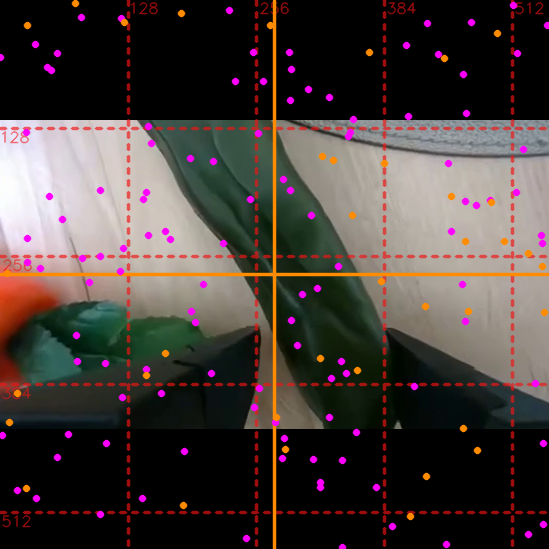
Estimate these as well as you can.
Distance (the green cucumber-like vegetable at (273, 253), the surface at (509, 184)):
79 millimetres
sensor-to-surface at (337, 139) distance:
112 millimetres
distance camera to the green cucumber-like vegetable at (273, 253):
102 millimetres
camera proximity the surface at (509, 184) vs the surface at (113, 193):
the surface at (509, 184)
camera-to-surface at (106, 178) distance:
129 millimetres
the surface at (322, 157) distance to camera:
113 millimetres
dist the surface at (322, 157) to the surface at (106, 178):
81 millimetres
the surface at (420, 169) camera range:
106 millimetres
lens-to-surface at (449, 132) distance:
105 millimetres
